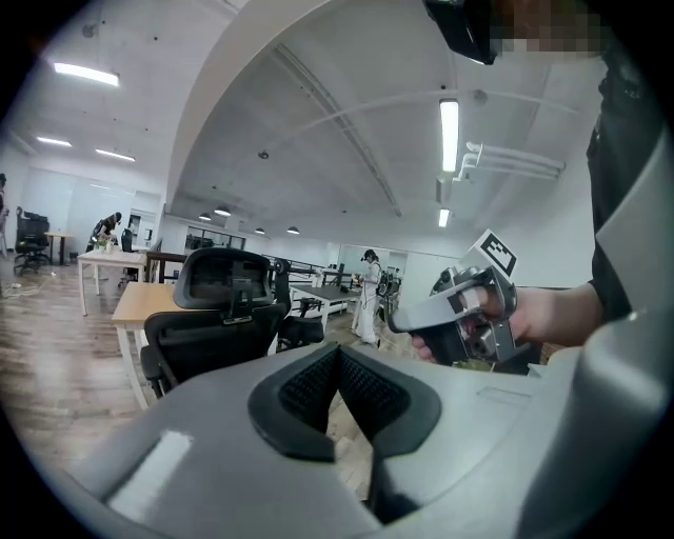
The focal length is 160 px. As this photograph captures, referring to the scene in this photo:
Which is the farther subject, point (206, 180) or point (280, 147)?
point (206, 180)

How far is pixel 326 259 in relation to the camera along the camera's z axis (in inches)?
234.55

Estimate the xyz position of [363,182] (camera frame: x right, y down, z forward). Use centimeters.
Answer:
(70.1, -224.0, 386.8)

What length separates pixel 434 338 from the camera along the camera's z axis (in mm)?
162

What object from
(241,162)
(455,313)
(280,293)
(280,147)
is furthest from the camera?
(241,162)

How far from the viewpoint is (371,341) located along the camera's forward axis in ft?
8.826

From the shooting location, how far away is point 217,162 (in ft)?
10.585

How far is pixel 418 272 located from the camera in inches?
199.62

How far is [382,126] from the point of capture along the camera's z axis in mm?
1977

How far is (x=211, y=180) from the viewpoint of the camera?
13.495ft

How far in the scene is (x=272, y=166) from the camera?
11.726 ft

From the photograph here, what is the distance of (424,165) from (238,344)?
3.818 meters

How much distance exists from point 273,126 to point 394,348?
14.983ft

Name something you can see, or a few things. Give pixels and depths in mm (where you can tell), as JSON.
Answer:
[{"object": "light-topped desk", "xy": [132, 303]}, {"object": "black office chair", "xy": [217, 316], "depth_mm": 395}]

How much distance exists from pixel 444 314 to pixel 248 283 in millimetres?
496

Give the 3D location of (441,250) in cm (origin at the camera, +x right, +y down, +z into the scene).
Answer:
(347.2, -58.4, 471.9)

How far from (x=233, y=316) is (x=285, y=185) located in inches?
201.48

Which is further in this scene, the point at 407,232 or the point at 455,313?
the point at 407,232
